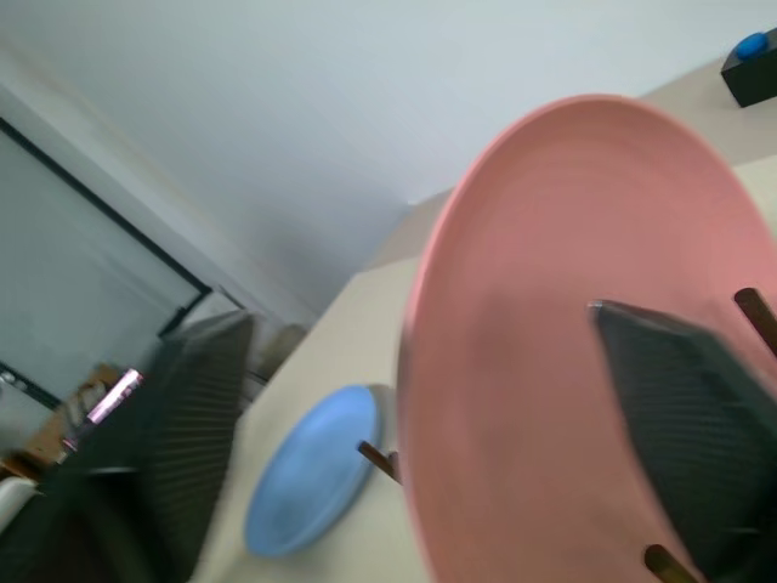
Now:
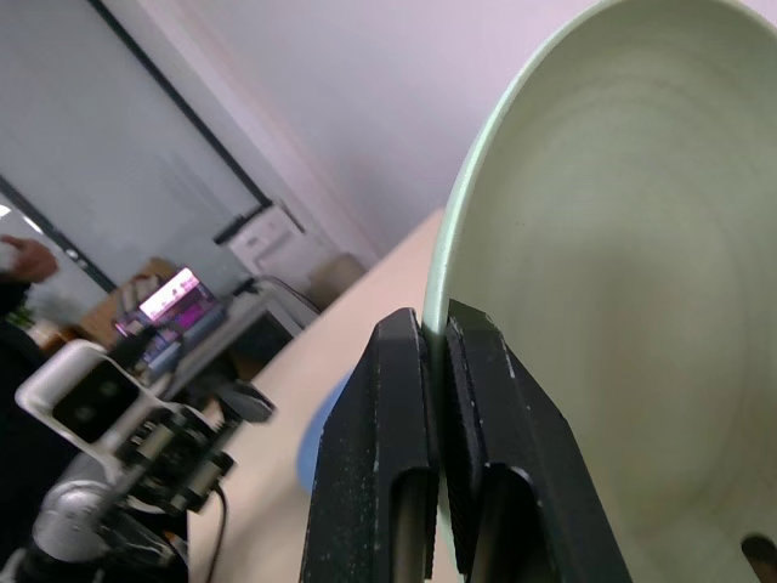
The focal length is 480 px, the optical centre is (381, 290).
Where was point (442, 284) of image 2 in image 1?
moved
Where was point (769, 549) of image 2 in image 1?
hidden
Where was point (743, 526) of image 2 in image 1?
hidden
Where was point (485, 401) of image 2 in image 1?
on the gripper
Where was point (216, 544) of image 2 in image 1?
out of view
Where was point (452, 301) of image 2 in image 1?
on the gripper
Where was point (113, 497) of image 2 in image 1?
out of view
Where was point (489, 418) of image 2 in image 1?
on the gripper
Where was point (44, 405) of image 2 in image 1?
out of view
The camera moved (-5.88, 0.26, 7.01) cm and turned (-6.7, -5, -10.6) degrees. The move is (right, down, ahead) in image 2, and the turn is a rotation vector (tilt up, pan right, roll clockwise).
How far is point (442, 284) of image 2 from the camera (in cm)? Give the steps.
Same point in image 1: it moved, so can't triangulate
Estimated depth ≈ 8.3 cm
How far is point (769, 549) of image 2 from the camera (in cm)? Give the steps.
Same point in image 1: hidden, so can't triangulate
Estimated depth ≈ 13.4 cm
